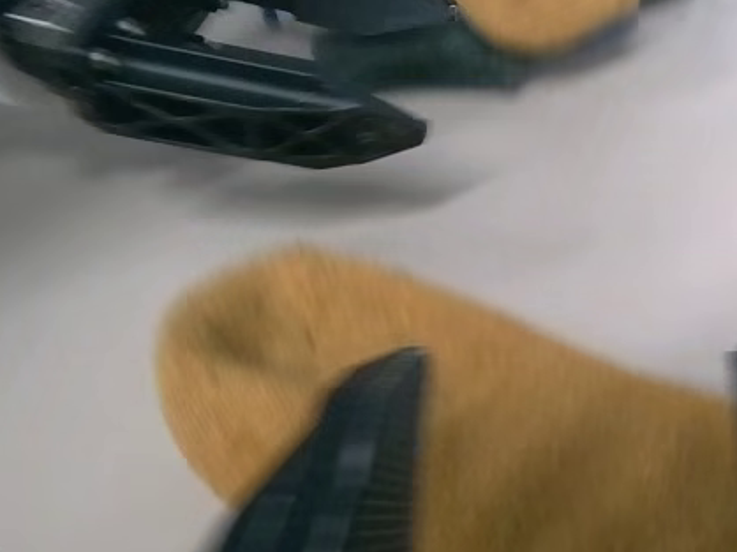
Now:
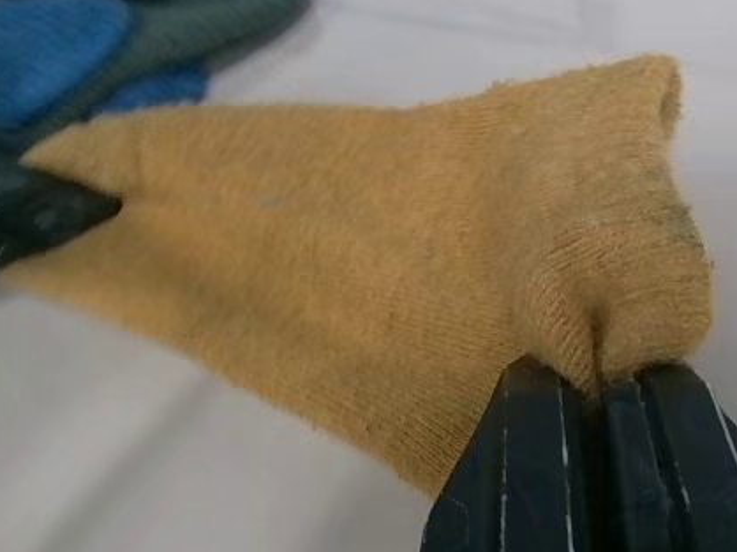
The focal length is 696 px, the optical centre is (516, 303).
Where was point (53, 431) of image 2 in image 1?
[523, 205]
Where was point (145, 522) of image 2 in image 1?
[594, 267]
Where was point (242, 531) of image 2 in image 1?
[666, 284]
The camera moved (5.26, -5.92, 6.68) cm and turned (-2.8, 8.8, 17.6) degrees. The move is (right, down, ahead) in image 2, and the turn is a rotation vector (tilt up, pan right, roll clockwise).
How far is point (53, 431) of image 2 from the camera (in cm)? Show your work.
Same point in image 1: (523, 205)
Lens distortion: too large to triangulate
Depth ≈ 13.7 cm
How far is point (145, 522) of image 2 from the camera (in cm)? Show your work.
Same point in image 1: (594, 267)
Lens distortion: small
With the camera's turn undone = (594, 267) rotated by (2.8, -8.8, -17.6) degrees = (469, 228)
Parallax in x = 469 - 145 = 324 px
Pixels from centre = 469 - 516 = -47 px
Depth = (focal length · move right - pixels from centre · move ahead) / parallax = (696 · 5.26 - (-47) · 6.68) / 324 = (3660.96 - (-313.96)) / 324 = 3974.92 / 324 = 12.3 cm
